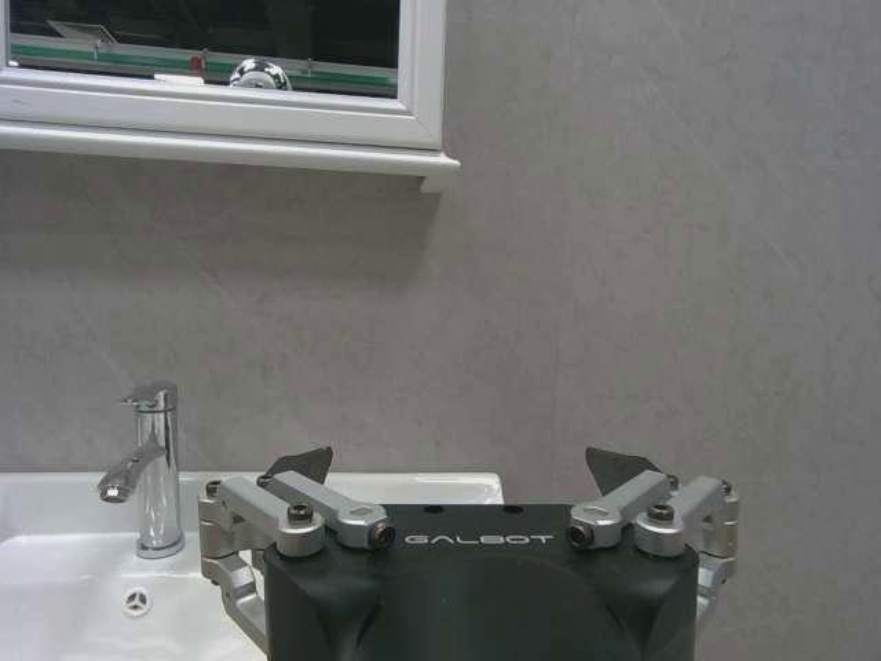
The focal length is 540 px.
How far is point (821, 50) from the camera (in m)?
0.744
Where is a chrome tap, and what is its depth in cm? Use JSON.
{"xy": [130, 475], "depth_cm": 50.3}
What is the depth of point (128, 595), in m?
0.548
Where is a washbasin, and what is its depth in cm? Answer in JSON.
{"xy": [80, 599], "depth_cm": 54.1}
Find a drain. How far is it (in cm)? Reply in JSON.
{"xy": [135, 602], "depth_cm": 54.7}
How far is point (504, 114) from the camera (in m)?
0.691
